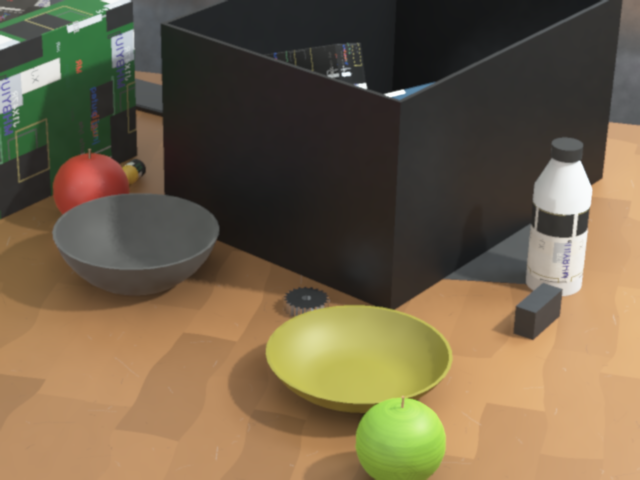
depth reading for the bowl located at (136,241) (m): 1.71
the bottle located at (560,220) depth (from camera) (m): 1.61
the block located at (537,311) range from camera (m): 1.57
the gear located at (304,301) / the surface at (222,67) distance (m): 0.25
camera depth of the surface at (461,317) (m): 1.61
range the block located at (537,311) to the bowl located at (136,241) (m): 0.42
